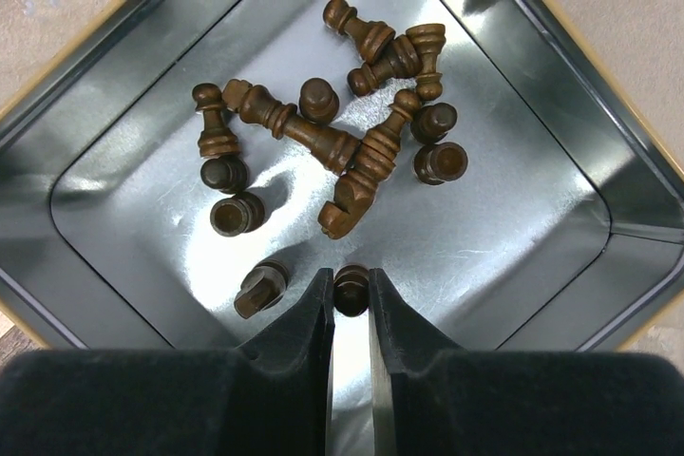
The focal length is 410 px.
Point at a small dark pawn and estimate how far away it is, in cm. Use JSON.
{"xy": [223, 171], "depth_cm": 15.2}
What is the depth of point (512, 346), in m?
0.180
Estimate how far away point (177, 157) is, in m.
0.169
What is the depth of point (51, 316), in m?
0.132
